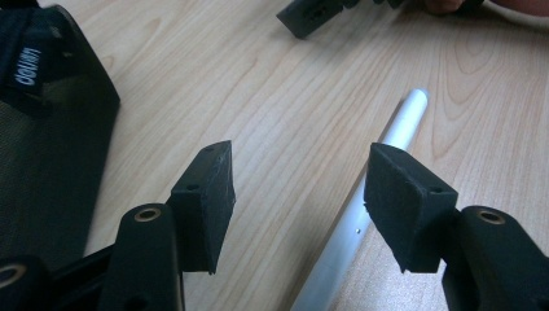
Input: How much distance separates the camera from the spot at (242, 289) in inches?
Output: 4.8 inches
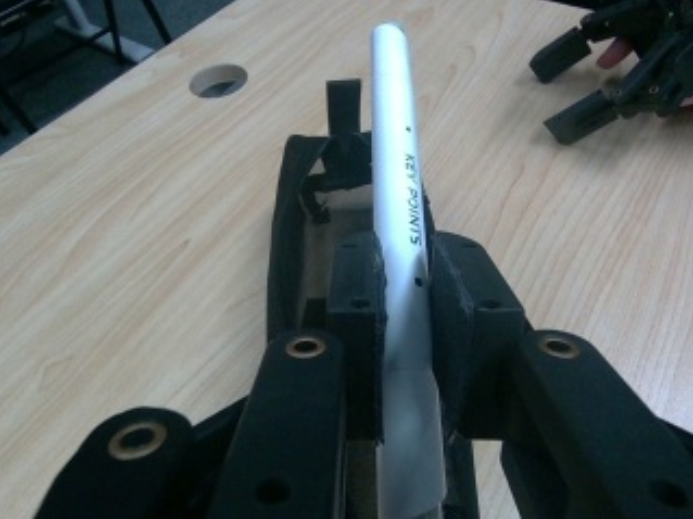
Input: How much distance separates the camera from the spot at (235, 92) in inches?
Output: 15.5 inches
